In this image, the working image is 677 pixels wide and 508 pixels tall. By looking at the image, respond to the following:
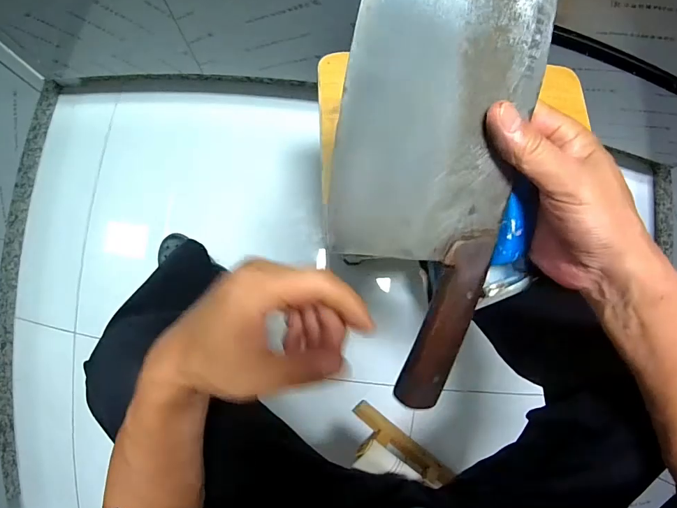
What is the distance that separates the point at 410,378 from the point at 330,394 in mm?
608

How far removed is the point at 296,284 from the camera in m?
0.25

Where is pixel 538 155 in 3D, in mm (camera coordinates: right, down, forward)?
(104, -52, 203)

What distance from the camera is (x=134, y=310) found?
0.45 meters

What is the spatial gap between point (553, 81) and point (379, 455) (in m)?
0.58

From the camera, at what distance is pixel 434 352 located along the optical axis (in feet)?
0.84

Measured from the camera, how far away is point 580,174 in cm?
19.3

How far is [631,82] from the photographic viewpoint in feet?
1.83

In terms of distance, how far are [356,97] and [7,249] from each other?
1082 millimetres

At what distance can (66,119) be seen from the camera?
91.5cm

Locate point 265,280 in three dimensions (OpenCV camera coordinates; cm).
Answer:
(-4.2, 1.5, 24.7)

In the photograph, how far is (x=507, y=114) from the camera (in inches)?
8.02

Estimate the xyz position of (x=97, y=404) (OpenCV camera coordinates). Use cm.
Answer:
(-25.4, 15.4, 37.8)

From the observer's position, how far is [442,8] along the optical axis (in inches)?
7.39

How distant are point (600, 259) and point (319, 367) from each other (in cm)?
17.5

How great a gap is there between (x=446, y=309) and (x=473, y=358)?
27.34 inches

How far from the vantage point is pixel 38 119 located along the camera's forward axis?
2.870 ft
